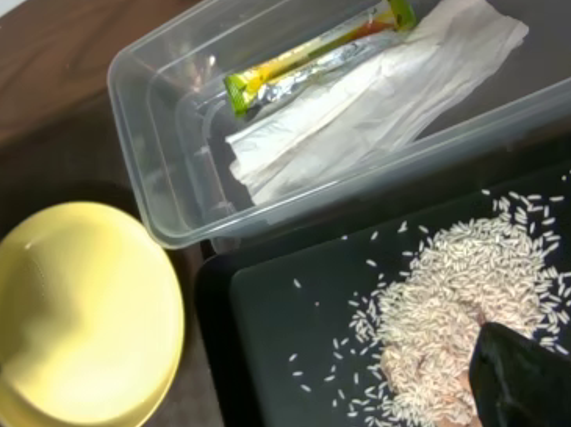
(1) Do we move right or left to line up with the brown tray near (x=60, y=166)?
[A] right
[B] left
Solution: B
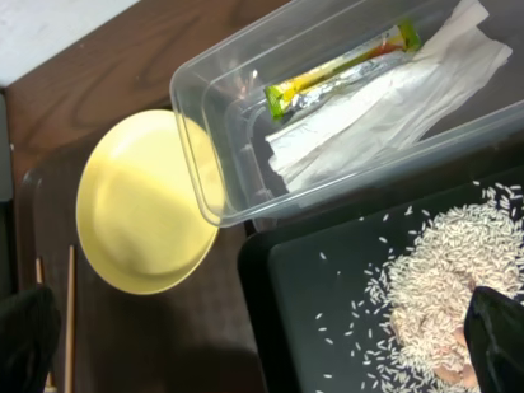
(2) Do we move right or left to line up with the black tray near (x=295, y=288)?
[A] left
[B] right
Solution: B
